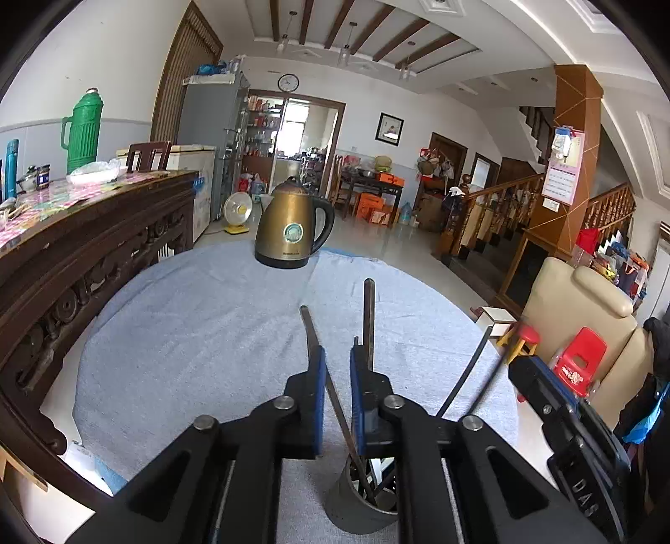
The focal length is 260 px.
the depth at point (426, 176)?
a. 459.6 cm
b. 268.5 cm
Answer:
a. 459.6 cm
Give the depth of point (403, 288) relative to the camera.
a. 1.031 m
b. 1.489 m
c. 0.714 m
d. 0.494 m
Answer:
c. 0.714 m
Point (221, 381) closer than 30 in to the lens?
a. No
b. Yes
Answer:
b. Yes
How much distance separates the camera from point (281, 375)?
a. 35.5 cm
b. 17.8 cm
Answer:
a. 35.5 cm
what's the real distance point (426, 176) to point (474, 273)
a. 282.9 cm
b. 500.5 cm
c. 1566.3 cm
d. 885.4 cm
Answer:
a. 282.9 cm
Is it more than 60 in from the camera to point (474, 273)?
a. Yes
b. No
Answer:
a. Yes
